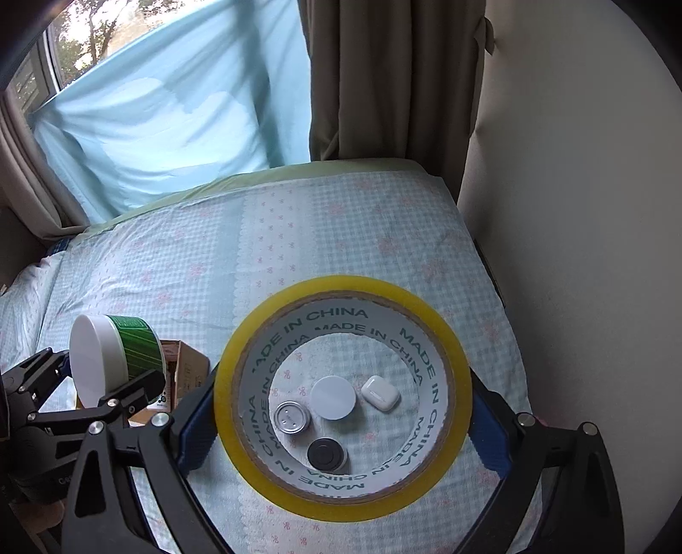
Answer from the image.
distance from camera to the white earbud case ... 38.9 centimeters.
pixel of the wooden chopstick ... Wooden chopstick not visible.
the checked bedspread at pixel (x=299, y=239) depth estimate ... 56.5 centimeters.
white disc position in the image ... (x=333, y=399)
yellow tape roll (x, y) ... (x=341, y=290)
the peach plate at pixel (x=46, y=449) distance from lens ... Peach plate not visible.
camera-to-spot at pixel (x=415, y=306) distance ... 10.1 centimeters.
camera range to the spot at pixel (x=339, y=134) ... 66.7 centimeters.
